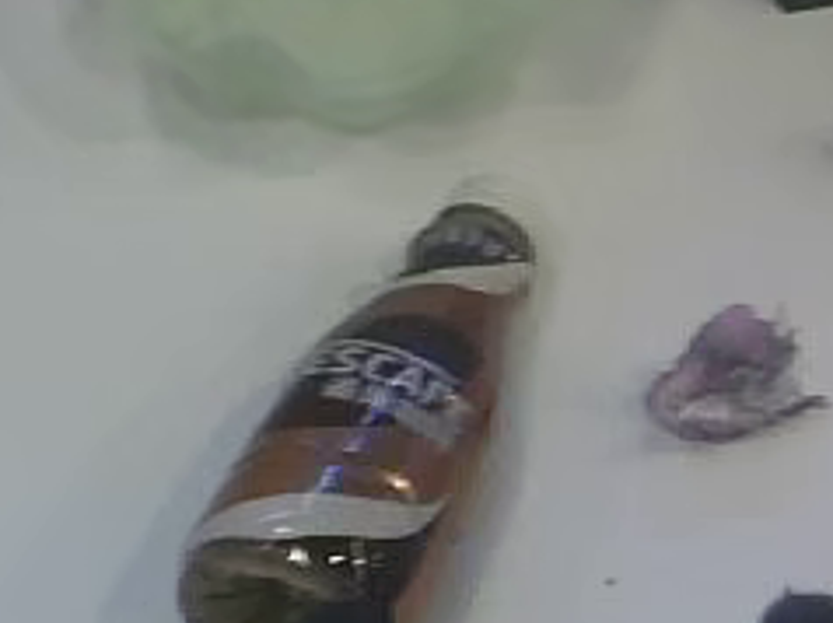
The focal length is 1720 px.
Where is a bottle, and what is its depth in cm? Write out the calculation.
Location: (358, 463)
Edge pixels: (285, 393), (461, 502)
Apparent span = sqrt((461 - 285)^2 + (502 - 393)^2) = 207 px
Real span ≈ 5.1 cm
Depth = focal length * real span / apparent span = 1720 * 5.1 / 207 = 42.4 cm
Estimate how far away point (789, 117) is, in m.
0.604
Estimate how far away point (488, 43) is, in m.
0.608
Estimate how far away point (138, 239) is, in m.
0.535
